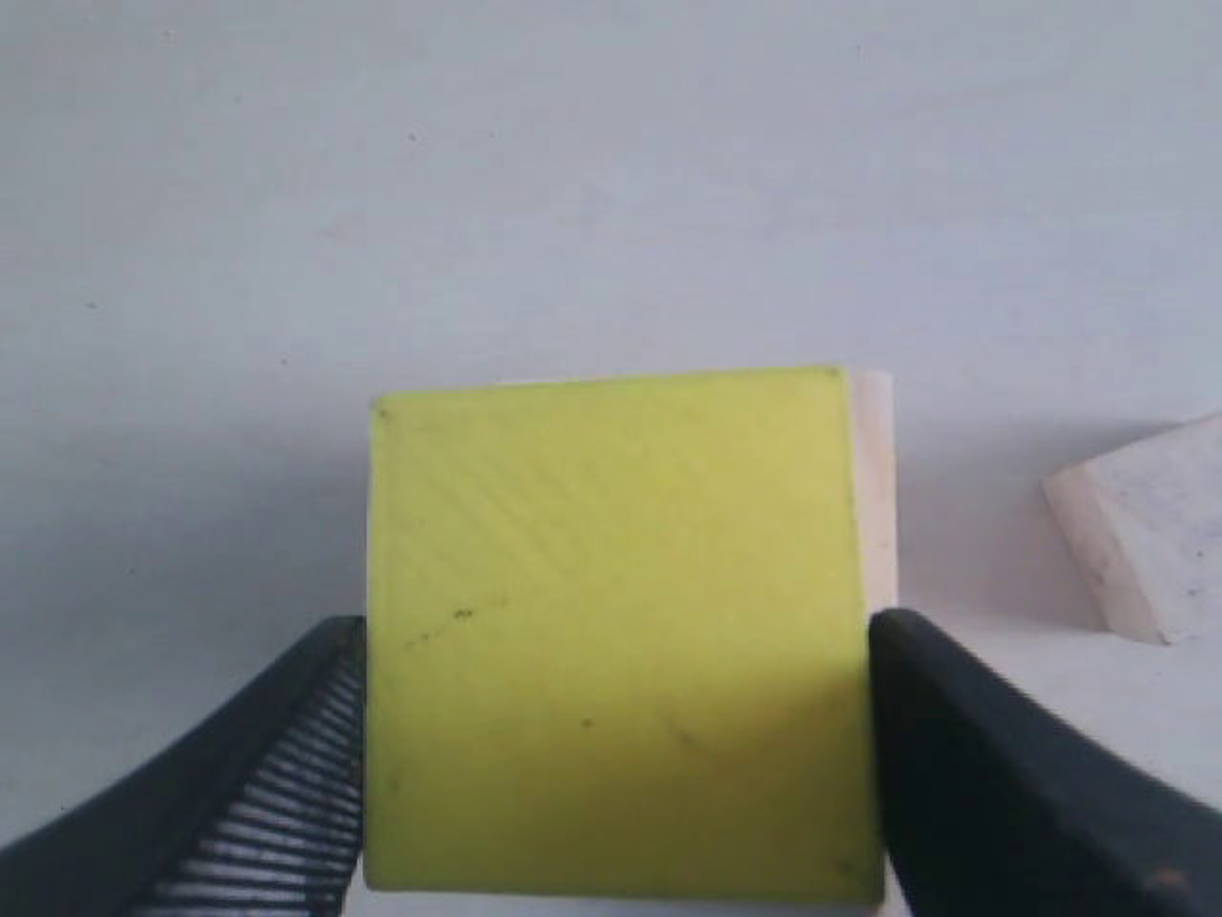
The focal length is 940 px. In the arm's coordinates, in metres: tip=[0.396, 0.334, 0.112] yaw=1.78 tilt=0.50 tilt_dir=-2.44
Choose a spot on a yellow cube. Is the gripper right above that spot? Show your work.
Yellow cube: at (621, 692)
Going straight down, the gripper lands at: (620, 684)
Error right in the image ≈ 0.003 m
Error up in the image ≈ 0.003 m
Image right, in the arm's axes = (cos(yaw), sin(yaw)) = (cos(1.78), sin(1.78)) = (-0.208, 0.978)
Image up, in the arm's axes = (-sin(yaw), cos(yaw)) = (-0.978, -0.208)
Move = error right × image right + error up × image up = 0.003 × (-0.208, 0.978) + 0.003 × (-0.978, -0.208) = (-0.004, 0.002) m
New position = tip + move = (0.396, 0.334) + (-0.004, 0.002) = (0.392, 0.336) m
Length of the move = √((-0.004)² + 0.002²) = 0.004 m
Lined up (within 0.02 m)? 0.004 < 0.02, so yes
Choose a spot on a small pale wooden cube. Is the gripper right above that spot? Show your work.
Small pale wooden cube: at (1138, 507)
Going straight down, the gripper lands at: (620, 684)
Error right in the image ≈ 0.087 m
Error up in the image ≈ 0.024 m
Image right, in the arm's axes = (cos(yaw), sin(yaw)) = (cos(1.78), sin(1.78)) = (-0.208, 0.978)
Image up, in the arm's axes = (-sin(yaw), cos(yaw)) = (-0.978, -0.208)
Move = error right × image right + error up × image up = 0.087 × (-0.208, 0.978) + 0.024 × (-0.978, -0.208) = (-0.042, 0.080) m
New position = tip + move = (0.396, 0.334) + (-0.042, 0.080) = (0.354, 0.414) m
Length of the move = √((-0.042)² + 0.080²) = 0.090 m
Lined up (within 0.02 m)? 0.090 ≥ 0.02, so no
